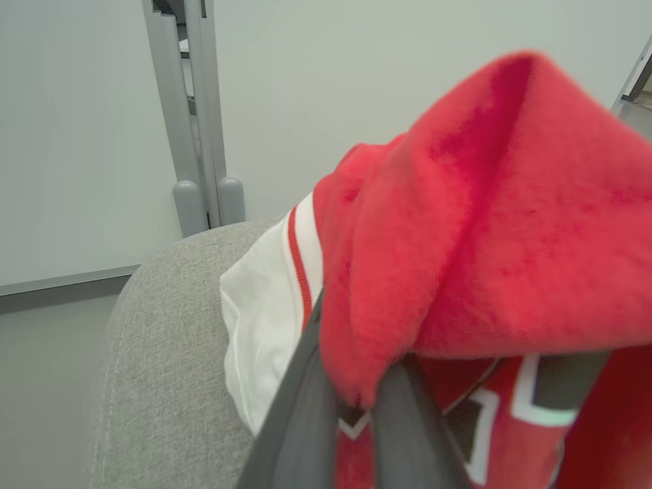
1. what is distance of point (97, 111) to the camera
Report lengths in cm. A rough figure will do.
45cm.
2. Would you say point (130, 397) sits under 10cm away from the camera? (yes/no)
No.
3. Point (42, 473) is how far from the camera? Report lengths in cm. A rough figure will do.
41cm.
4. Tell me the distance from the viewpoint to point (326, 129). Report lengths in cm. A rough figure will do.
58cm.
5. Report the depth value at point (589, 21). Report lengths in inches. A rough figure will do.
24in.
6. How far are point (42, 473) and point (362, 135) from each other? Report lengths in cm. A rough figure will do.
68cm.
